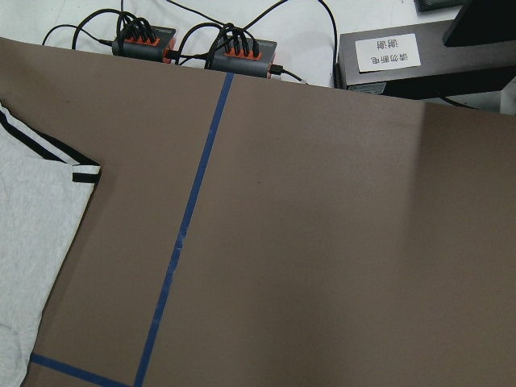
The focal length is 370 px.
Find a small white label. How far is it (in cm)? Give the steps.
Location: (389, 52)
Edge pixels: (357, 57), (417, 49)
Size in the image = sqrt((417 - 357)^2 + (57 - 49)^2) = 61 px
Real size: about 8.0 cm
Depth = focal length * real size / size in the image = 370 * 8.0 / 61 = 48.5 cm
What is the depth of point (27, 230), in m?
0.480
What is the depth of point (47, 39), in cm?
67.4
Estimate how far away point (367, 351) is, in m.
0.392
